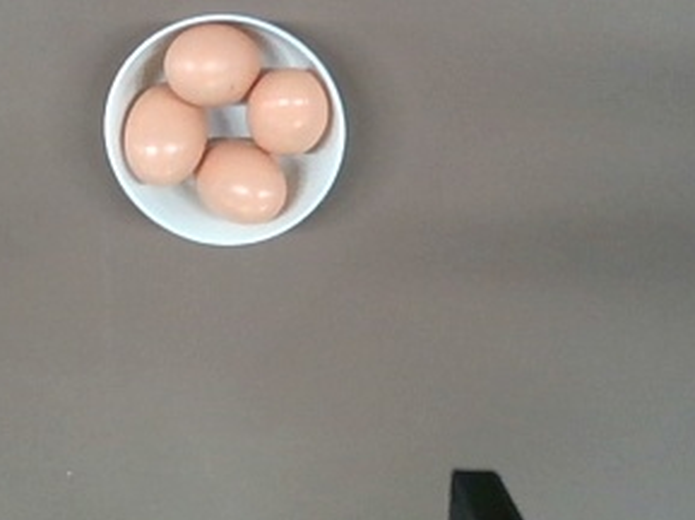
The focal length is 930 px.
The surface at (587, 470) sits 0.61 m from the camera.
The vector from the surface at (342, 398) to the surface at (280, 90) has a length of 0.21 m.
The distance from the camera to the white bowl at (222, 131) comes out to 0.48 m.
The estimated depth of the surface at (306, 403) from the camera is 0.58 m.
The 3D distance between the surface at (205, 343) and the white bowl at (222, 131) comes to 0.14 m.
